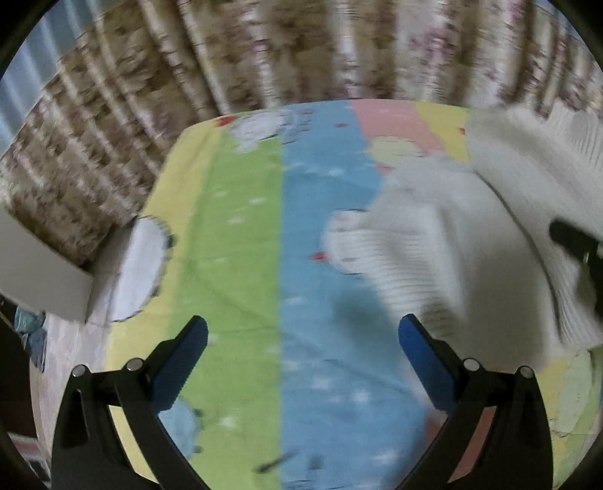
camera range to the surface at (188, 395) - 15.6 cm
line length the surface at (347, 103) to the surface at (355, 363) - 38.6 cm
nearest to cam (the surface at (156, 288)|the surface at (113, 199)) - the surface at (156, 288)
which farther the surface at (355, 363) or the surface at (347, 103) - the surface at (347, 103)
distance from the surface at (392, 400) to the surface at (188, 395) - 17.0 cm
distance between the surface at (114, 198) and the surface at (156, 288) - 111.3 cm
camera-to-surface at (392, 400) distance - 13.8 cm
